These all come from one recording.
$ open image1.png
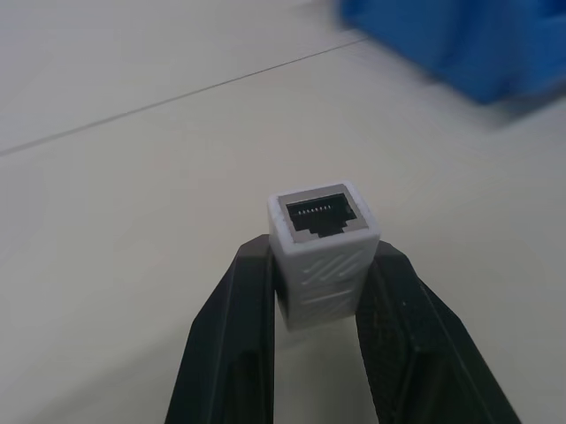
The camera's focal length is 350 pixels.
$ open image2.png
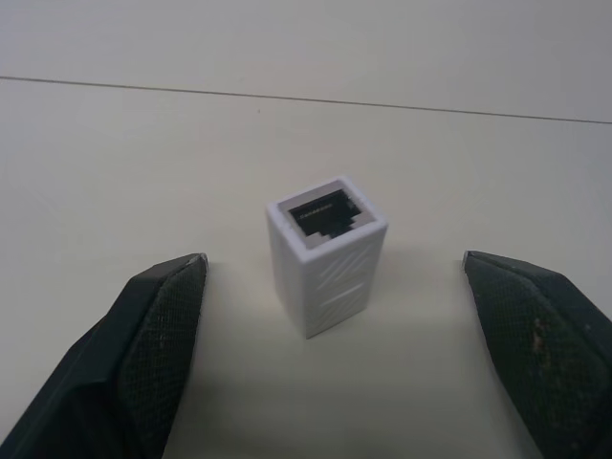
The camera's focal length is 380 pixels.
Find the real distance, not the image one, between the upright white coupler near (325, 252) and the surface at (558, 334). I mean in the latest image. That's roughly 4.4 centimeters.
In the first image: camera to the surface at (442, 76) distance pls Roughly 21.1 centimeters.
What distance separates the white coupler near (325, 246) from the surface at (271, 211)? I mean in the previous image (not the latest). Close to 1.5 centimeters.
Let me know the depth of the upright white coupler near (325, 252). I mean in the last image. 7.8 centimeters or so.
